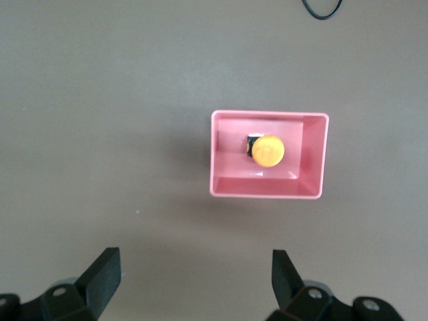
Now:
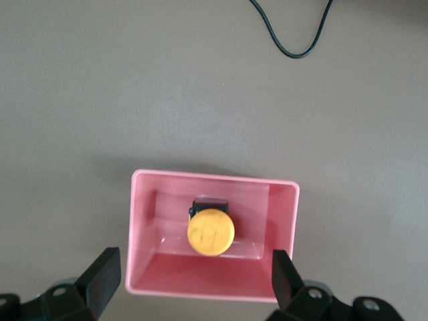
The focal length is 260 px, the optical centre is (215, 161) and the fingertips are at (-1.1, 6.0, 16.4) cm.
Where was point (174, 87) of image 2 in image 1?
[227, 50]
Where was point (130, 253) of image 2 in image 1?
[212, 169]
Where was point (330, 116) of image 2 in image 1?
[350, 65]
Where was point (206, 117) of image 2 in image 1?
[253, 72]
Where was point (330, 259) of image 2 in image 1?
[350, 178]
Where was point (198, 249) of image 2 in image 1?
[260, 162]
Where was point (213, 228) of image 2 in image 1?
[270, 147]
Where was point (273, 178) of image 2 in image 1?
[309, 112]
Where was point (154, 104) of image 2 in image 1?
[213, 64]
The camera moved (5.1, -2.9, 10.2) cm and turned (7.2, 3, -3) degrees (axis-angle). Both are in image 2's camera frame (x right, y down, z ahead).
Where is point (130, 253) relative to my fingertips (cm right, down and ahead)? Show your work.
In image 1: (212, 169)
Lens distortion: small
Corrected for the turn = (212, 169) rotated by (-7.2, -3, 3) degrees = (197, 202)
Parallax in x = 197 − 130 = 67 px
Pixels from centre = 197 − 215 = -18 px
Depth = (focal length × move right − pixels from centre × move ahead) / parallax = (260 × 5.1 − (-18) × 10.2) / 67 = (1326 − (-183.6)) / 67 = 1509.6 / 67 = 22.5 cm
Right of the camera ≈ -7.5 cm
Down from the camera ≈ 8.1 cm
Offset = (right, down, depth) − fingertips = (-7.5, 8.1, 22.5) − (-1.1, 6.0, 16.4) = (-6.4, 2.1, 6.1) cm
Is that point where the fingertips would close? no
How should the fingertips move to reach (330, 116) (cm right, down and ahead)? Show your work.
In image 1: (350, 65)
Lens distortion: small
Corrected for the turn = (350, 65) rotated by (-7.2, -3, 3) degrees = (333, 109)
Parallax in y = 109 − 116 = -7 px, too small to triangulate
Depth ≈ 29.2 cm
Right of the camera ≈ 13.0 cm
Down from the camera ≈ -5.2 cm
Offset = (right, down, depth) − fingertips = (13.0, -5.2, 29.2) − (-1.1, 6.0, 16.4) = (14.1, -11.2, 12.8) cm
Is that point where the fingertips would close? no
